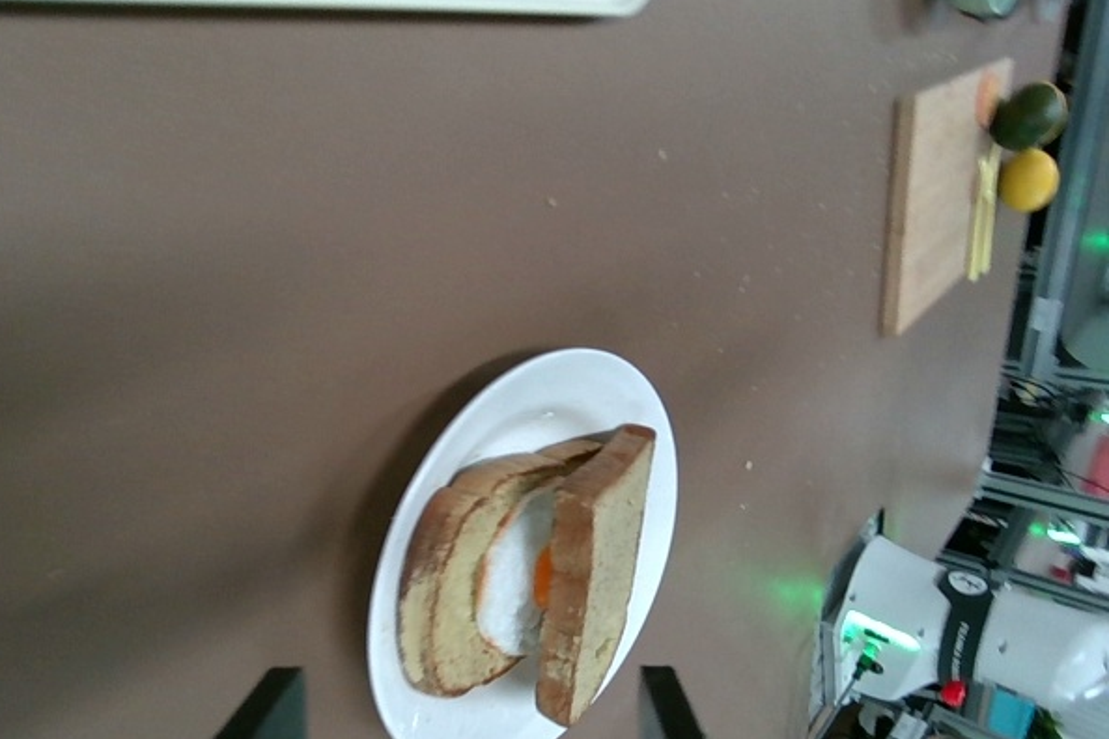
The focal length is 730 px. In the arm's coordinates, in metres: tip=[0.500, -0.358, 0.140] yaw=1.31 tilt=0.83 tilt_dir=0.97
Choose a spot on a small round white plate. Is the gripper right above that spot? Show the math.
Small round white plate: at (458, 732)
Going straight down, the gripper lands at: (195, 504)
Gap right in the picture ≈ 0.095 m
Gap up in the picture ≈ -0.150 m
Picture right, in the arm's axes = (cos(yaw), sin(yaw)) = (cos(1.31), sin(1.31)) = (0.258, 0.966)
Picture up, in the arm's axes = (-sin(yaw), cos(yaw)) = (-0.966, 0.258)
Move = gap right · picture right + gap up · picture up = 0.095 · (0.258, 0.966) + (-0.150) · (-0.966, 0.258) = (0.169, 0.053) m
New position = tip + move = (0.500, -0.358) + (0.169, 0.053) = (0.669, -0.305) m
Distance to move = √(0.169² + 0.053²) = 0.177 m
Lined up (within 0.02 m)? 0.177 ≥ 0.02, so no
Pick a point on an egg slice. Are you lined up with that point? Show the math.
Egg slice: at (512, 581)
Going straight down, the gripper lands at: (195, 504)
Gap right in the picture ≈ 0.125 m
Gap up in the picture ≈ -0.073 m
Picture right, in the arm's axes = (cos(yaw), sin(yaw)) = (cos(1.31), sin(1.31)) = (0.258, 0.966)
Picture up, in the arm's axes = (-sin(yaw), cos(yaw)) = (-0.966, 0.258)
Move = gap right · picture right + gap up · picture up = 0.125 · (0.258, 0.966) + (-0.073) · (-0.966, 0.258) = (0.103, 0.102) m
New position = tip + move = (0.500, -0.358) + (0.103, 0.102) = (0.603, -0.256) m
Distance to move = √(0.103² + 0.102²) = 0.145 m
Lined up (within 0.02 m)? 0.145 ≥ 0.02, so no
